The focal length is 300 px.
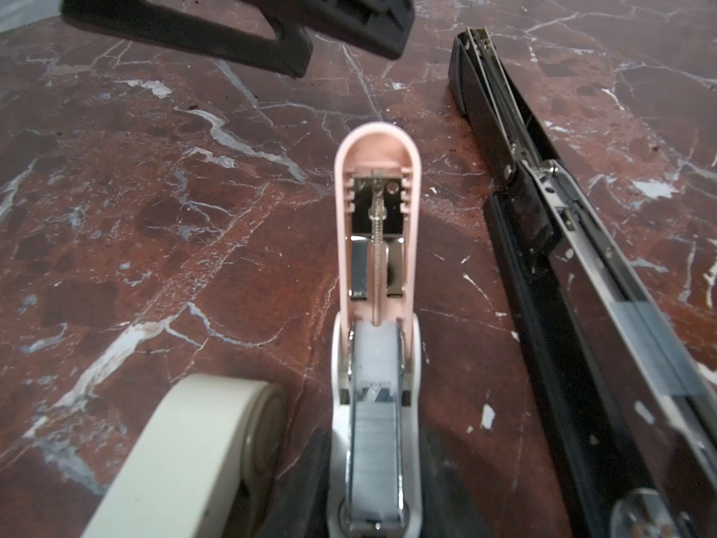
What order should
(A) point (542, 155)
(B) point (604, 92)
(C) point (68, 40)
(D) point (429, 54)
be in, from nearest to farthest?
(A) point (542, 155) → (B) point (604, 92) → (D) point (429, 54) → (C) point (68, 40)

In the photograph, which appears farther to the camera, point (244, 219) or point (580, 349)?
point (244, 219)

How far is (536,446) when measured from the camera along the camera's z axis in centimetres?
9.7

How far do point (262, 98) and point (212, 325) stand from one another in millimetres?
171

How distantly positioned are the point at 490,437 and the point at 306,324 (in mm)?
77

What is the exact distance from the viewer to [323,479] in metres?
0.070

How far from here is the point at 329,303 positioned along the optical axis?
0.426ft

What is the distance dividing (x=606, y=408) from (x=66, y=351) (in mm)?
198

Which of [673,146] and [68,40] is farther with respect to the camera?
[68,40]

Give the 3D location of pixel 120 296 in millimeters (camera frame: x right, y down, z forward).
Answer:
(-104, 11, 137)

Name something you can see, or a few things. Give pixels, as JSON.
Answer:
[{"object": "open pink stapler", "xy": [377, 223]}]

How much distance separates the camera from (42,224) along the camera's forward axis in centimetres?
16.3

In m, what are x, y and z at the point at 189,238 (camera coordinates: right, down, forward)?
(-0.083, -0.014, 0.154)

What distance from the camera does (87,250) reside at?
6.01 inches

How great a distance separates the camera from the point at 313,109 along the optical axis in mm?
215

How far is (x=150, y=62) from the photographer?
264 mm

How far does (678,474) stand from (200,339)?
5.91 inches

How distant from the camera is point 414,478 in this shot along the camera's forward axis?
72 mm
